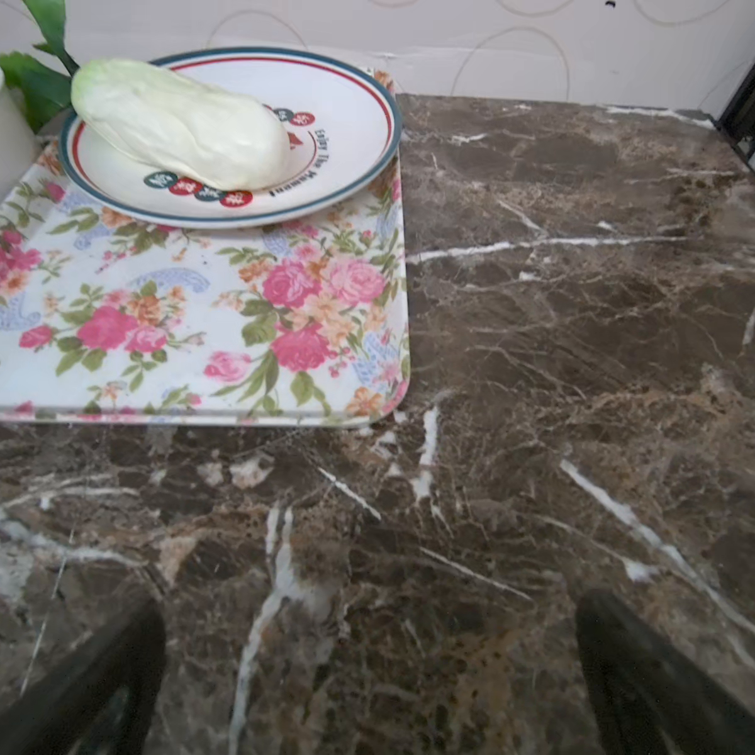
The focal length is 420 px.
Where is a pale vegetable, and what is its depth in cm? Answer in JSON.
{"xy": [185, 127], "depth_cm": 21.7}
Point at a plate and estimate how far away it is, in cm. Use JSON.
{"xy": [332, 106], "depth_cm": 29.9}
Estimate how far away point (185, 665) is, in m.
0.13
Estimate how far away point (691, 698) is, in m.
0.06
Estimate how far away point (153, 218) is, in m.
0.20
